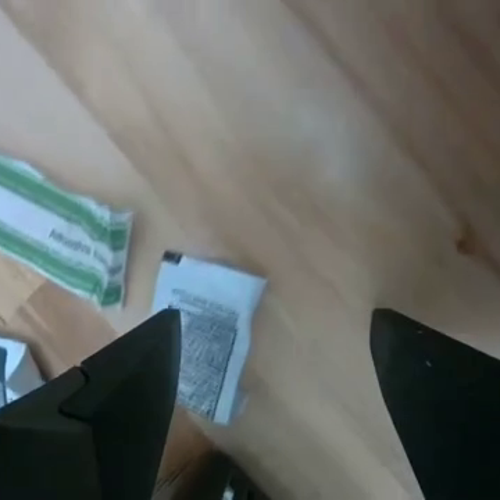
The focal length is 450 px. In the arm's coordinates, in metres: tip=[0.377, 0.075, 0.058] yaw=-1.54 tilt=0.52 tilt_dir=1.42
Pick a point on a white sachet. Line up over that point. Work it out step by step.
White sachet: at (207, 335)
Where the gripper would land: (296, 318)
Gap right in the image ≈ -0.020 m
Gap up in the image ≈ -0.004 m
Image right, in the arm's axes = (cos(yaw), sin(yaw)) = (cos(-1.54), sin(-1.54)) = (0.031, -1.000)
Image up, in the arm's axes = (-sin(yaw), cos(yaw)) = (1.000, 0.031)
Move = gap right × image right + gap up × image up = -0.020 × (0.031, -1.000) + (-0.004) × (1.000, 0.031) = (-0.005, 0.020) m
New position = tip + move = (0.377, 0.075) + (-0.005, 0.020) = (0.372, 0.095) m
Distance to move = √((-0.005)² + 0.020²) = 0.021 m
Lined up to begin with (within 0.02 m)? 0.021 ≥ 0.02, so no
